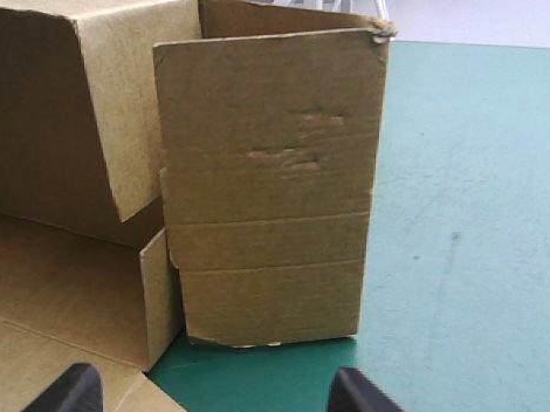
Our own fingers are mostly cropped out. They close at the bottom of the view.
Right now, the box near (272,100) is 0.171 m from the gripper tips.
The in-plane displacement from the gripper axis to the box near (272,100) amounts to 0.027 m to the right and 0.046 m up.
